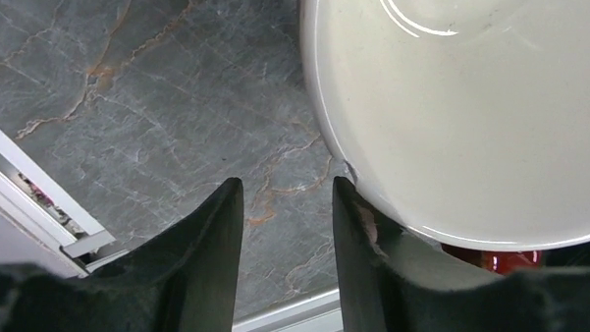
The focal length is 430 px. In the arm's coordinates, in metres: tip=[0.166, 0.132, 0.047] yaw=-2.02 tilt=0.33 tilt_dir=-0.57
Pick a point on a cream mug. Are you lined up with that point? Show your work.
Cream mug: pixel (501, 9)
Where the gripper would land: (283, 125)
Offset right in the image ≈ 0.075 m
Offset up in the image ≈ 0.054 m
Image right, in the arm's axes = (cos(yaw), sin(yaw)) = (cos(-2.02), sin(-2.02)) = (-0.434, -0.901)
Image up, in the arm's axes = (-sin(yaw), cos(yaw)) = (0.901, -0.434)
Move = offset right × image right + offset up × image up = 0.075 × (-0.434, -0.901) + 0.054 × (0.901, -0.434) = (0.016, -0.091) m
Goal = tip + move = (0.166, 0.132) + (0.016, -0.091) = (0.182, 0.041) m
Distance to move = √(0.016² + (-0.091)²) = 0.092 m
Lined up (within 0.02 m)? 0.092 ≥ 0.02, so no
